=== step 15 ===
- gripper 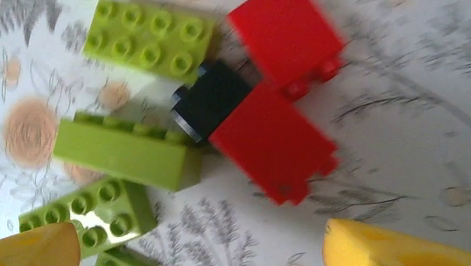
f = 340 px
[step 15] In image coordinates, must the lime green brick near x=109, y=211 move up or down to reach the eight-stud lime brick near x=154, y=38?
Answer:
Up
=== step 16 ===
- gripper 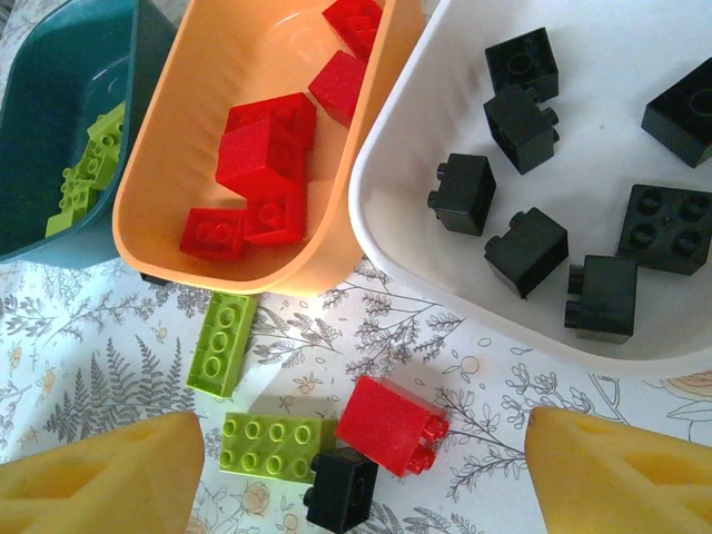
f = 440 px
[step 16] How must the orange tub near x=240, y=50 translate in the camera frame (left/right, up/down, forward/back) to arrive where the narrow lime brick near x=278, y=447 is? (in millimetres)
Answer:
Right: 49 mm; down: 263 mm; back: 103 mm
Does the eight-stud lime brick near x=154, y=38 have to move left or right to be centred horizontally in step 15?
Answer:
Right
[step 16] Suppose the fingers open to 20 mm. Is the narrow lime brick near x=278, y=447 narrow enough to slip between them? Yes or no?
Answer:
No
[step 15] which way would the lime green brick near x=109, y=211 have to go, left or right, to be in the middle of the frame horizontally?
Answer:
Right
